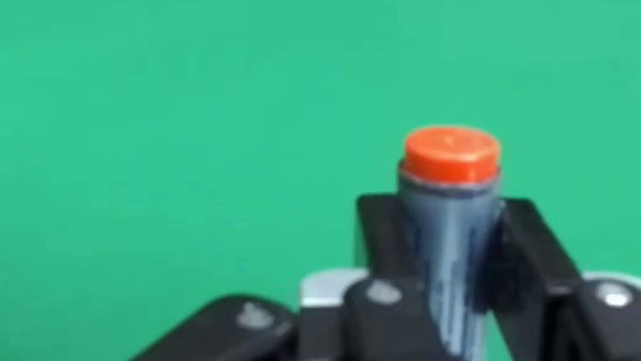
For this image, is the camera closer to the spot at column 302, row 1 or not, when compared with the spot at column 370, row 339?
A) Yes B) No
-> B) No
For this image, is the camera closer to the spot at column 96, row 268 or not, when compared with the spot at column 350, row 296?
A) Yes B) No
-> B) No
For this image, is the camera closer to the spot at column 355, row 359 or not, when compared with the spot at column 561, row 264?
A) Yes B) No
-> A) Yes
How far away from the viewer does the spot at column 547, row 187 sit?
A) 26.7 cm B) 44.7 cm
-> B) 44.7 cm
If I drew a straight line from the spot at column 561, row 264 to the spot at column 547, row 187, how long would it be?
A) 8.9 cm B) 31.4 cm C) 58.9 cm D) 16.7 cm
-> B) 31.4 cm
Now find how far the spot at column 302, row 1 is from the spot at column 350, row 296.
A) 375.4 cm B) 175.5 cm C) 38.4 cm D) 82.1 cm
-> C) 38.4 cm
